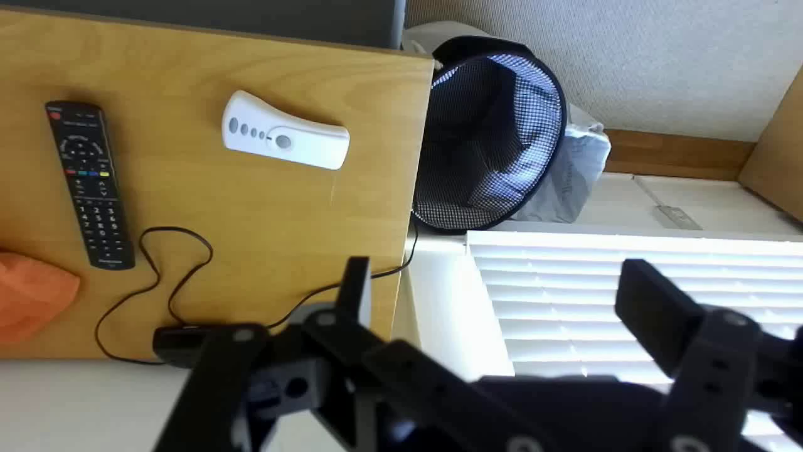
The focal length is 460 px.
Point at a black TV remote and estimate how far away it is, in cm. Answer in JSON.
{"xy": [90, 185], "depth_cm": 50.0}
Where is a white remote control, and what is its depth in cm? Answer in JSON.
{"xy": [285, 130], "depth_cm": 47.7}
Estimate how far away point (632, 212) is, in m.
1.216
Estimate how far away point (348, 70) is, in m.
0.481
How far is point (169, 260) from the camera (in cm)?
59.7
